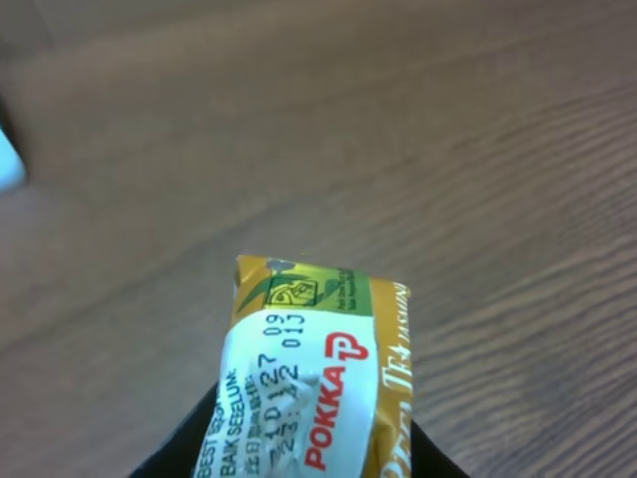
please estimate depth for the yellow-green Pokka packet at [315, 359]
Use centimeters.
7.1 centimeters
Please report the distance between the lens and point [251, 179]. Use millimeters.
313 millimeters
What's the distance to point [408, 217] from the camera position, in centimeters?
30.0 centimeters
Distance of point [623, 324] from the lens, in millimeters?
263 millimeters
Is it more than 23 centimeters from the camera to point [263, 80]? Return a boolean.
True
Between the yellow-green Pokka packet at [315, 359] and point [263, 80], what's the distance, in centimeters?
34.8 centimeters
